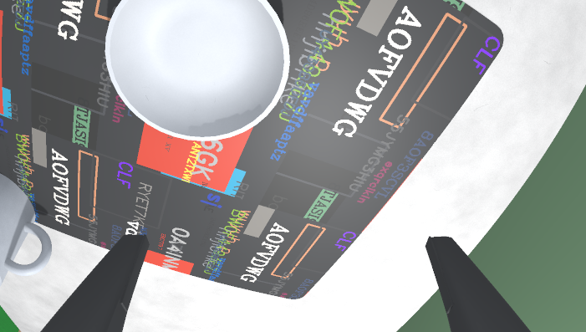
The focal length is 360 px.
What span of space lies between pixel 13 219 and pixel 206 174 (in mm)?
191

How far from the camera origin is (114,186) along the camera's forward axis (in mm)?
272

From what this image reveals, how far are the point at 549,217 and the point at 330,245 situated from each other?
0.396 m

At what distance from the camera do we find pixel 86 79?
0.690 ft

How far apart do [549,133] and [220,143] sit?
0.259 meters

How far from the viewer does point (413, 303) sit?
0.400m

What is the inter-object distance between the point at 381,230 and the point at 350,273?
69mm

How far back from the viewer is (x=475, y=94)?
0.735 feet

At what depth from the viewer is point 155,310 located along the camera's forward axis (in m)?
0.404

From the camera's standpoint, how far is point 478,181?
10.84 inches

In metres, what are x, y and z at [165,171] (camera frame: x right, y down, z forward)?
(-0.095, 0.004, 0.262)

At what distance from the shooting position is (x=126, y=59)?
18.9 cm

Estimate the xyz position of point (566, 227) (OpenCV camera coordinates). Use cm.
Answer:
(40.5, 9.5, 43.0)

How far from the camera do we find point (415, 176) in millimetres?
270
